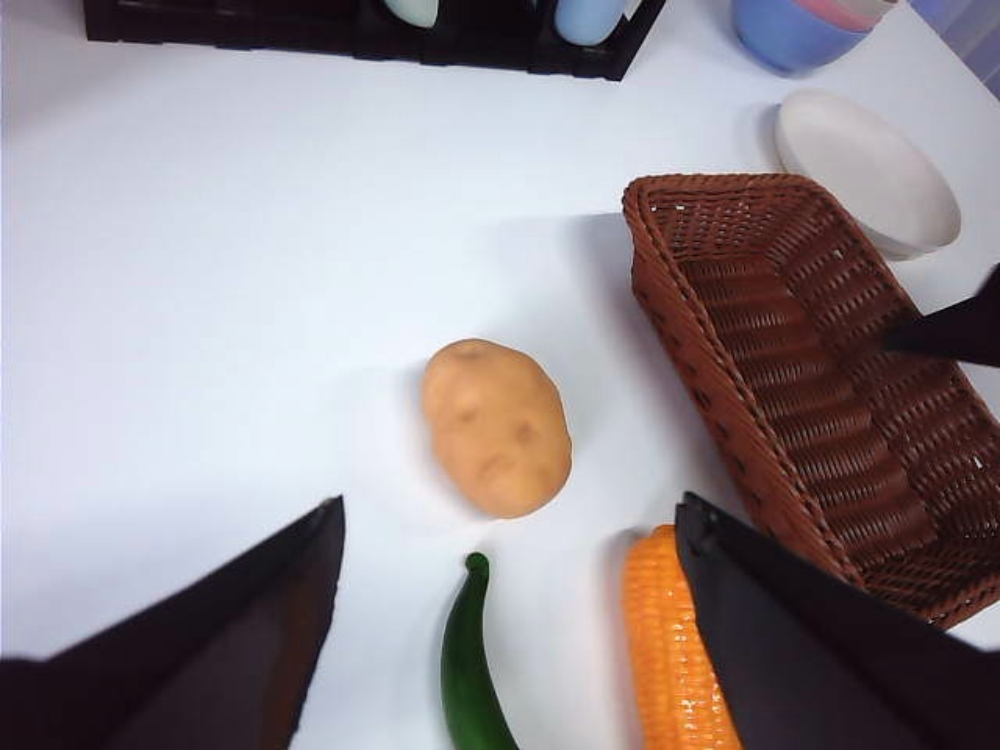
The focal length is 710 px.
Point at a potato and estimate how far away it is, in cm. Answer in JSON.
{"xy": [496, 425], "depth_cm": 31.3}
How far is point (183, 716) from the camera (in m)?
0.078
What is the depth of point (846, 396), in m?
0.478
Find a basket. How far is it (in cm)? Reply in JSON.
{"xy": [782, 358], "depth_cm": 47.8}
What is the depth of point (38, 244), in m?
0.352
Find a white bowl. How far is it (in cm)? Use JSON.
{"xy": [866, 164], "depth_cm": 69.3}
